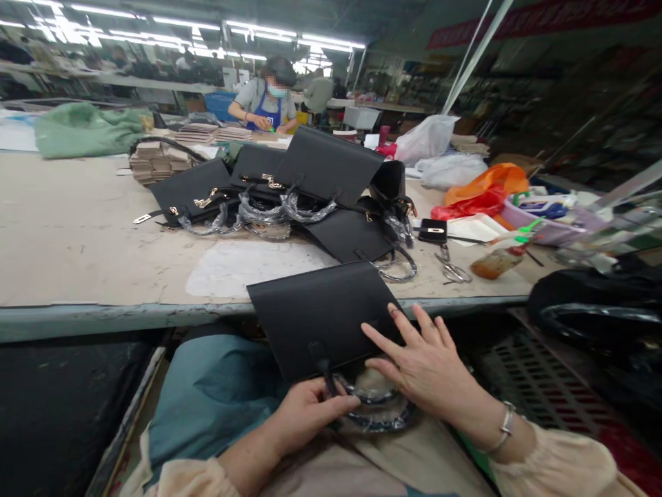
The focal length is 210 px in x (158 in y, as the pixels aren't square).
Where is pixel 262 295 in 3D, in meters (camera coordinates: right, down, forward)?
(-0.107, 0.098, 0.319)

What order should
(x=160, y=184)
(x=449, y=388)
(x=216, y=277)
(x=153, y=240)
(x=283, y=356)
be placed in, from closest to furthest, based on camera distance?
1. (x=449, y=388)
2. (x=283, y=356)
3. (x=216, y=277)
4. (x=153, y=240)
5. (x=160, y=184)

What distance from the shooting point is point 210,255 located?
48.0 cm

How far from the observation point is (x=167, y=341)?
0.414m

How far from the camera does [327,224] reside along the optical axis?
1.779ft

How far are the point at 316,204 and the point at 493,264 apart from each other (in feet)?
1.616

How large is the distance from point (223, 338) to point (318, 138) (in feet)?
1.930

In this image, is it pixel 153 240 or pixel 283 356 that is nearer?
pixel 283 356

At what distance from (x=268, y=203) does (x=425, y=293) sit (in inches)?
20.32

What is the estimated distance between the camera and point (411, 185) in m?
1.097

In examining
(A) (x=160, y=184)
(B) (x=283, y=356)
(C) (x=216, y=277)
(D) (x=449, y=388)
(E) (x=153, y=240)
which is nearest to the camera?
(D) (x=449, y=388)

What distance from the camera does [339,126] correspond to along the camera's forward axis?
469.6cm

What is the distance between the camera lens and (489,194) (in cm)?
82.7

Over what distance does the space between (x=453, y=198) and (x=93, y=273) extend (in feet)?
3.731

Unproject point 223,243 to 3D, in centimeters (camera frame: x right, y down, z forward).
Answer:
(-27.8, -1.7, 52.2)

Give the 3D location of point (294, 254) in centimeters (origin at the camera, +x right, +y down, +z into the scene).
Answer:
(-9.6, 1.9, 54.1)

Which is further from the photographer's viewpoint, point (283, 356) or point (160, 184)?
point (160, 184)

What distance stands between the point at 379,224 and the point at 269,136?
4.583ft

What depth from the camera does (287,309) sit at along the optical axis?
0.317 metres

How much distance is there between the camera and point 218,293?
1.300 feet

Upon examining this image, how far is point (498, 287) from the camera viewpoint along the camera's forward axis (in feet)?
1.935

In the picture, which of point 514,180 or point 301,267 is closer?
point 301,267

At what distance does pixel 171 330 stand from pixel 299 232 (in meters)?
0.436
